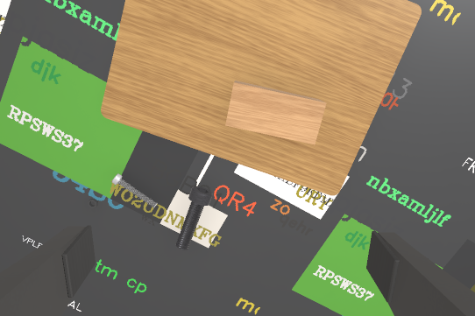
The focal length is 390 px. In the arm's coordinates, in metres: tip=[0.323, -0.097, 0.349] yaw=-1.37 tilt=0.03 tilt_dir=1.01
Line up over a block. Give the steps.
Block: at (275, 112)
Where the gripper would land: (240, 122)
Error right in the picture: about 0.033 m
Error up in the picture: about 0.017 m
Picture right, in the arm's axes = (cos(yaw), sin(yaw)) = (cos(-1.37), sin(-1.37)) = (0.199, -0.980)
Picture up, in the arm's axes = (-sin(yaw), cos(yaw)) = (0.980, 0.199)
Move = error right * picture right + error up * picture up = 0.033 * (0.199, -0.980) + 0.017 * (0.980, 0.199) = (0.023, -0.029) m
Target = tip + move = (0.323, -0.097) + (0.023, -0.029) = (0.346, -0.126) m
Distance to move = sqrt(0.023^2 + (-0.029)^2) = 0.037 m
Lined up before moving (within 0.02 m)? 0.037 >= 0.02, so no
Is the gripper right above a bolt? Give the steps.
Bolt: at (193, 216)
Where the gripper would land: (240, 122)
Error right in the picture: about -0.052 m
Error up in the picture: about -0.104 m
Picture right, in the arm's axes = (cos(yaw), sin(yaw)) = (cos(-1.37), sin(-1.37)) = (0.199, -0.980)
Picture up, in the arm's axes = (-sin(yaw), cos(yaw)) = (0.980, 0.199)
Move = error right * picture right + error up * picture up = -0.052 * (0.199, -0.980) + (-0.104) * (0.980, 0.199) = (-0.112, 0.030) m
Target = tip + move = (0.323, -0.097) + (-0.112, 0.030) = (0.211, -0.067) m
Distance to move = sqrt((-0.112)^2 + 0.030^2) = 0.116 m
Lined up (within 0.02 m)? 0.116 >= 0.02, so no
